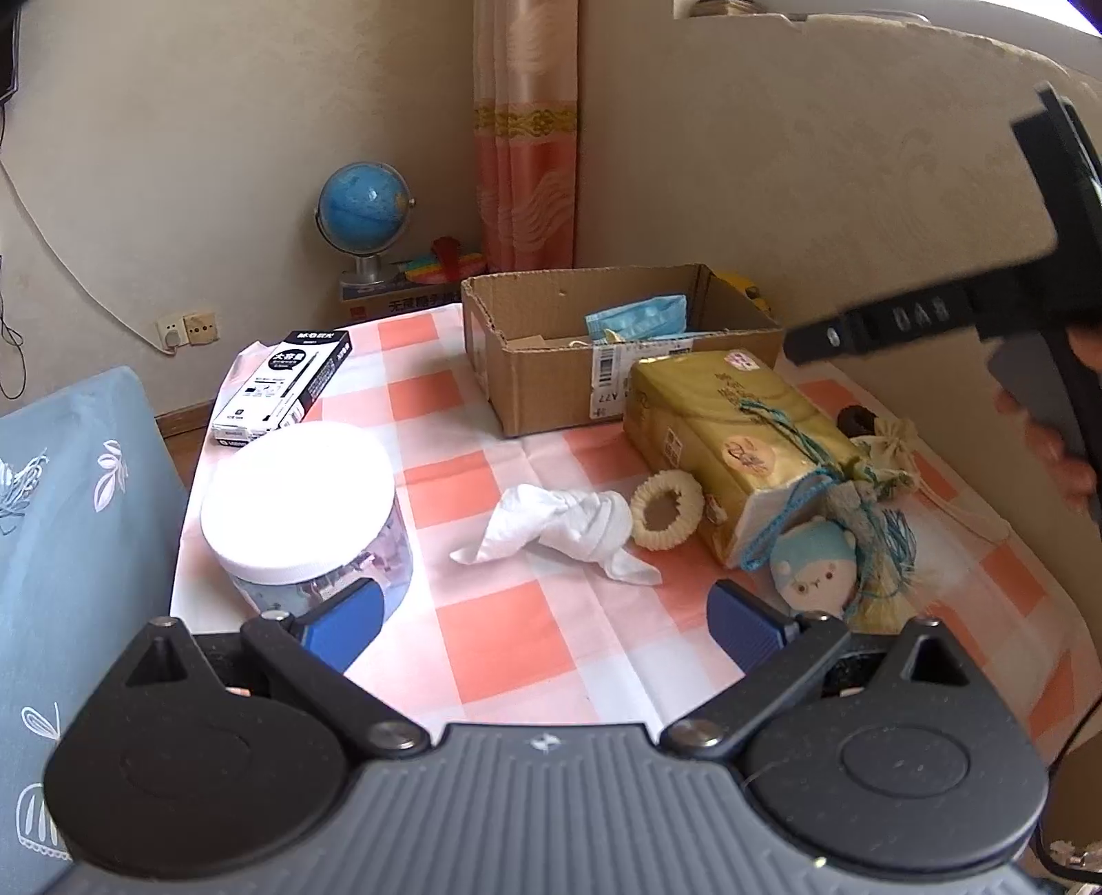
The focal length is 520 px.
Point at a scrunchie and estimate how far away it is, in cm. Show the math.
Pixel: (667, 511)
Endpoints: (666, 471), (668, 549)
Size in the image = sqrt((668 - 666)**2 + (549 - 471)**2) = 78 px
Physical size ~ 4.4 cm
Distance = focal length * physical size / size in the image = 520 * 4.4 / 78 = 29.3 cm
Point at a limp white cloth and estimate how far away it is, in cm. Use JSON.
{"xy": [563, 526], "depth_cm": 26.1}
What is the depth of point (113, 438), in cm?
57.4
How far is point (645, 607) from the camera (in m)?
0.25
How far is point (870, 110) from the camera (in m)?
0.31
